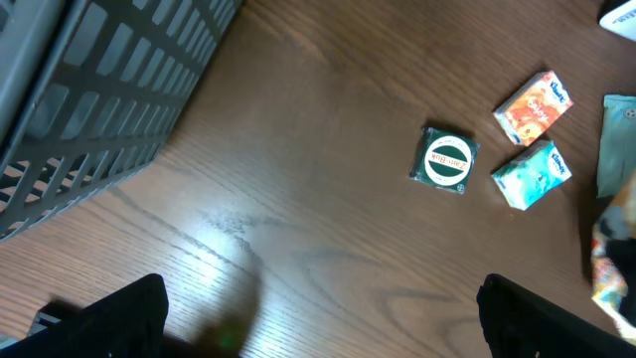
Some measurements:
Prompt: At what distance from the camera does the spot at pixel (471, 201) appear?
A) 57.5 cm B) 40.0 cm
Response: B)

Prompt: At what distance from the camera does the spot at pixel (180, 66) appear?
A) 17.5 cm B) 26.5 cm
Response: B)

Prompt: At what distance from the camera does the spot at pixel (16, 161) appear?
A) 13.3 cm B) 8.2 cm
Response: A)

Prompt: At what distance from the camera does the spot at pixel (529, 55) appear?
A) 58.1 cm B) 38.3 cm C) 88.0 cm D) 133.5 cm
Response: B)

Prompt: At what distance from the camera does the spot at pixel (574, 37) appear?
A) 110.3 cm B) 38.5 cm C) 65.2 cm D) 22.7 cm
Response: B)

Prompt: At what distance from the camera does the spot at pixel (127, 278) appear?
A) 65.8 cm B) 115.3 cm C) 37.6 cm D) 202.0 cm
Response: C)

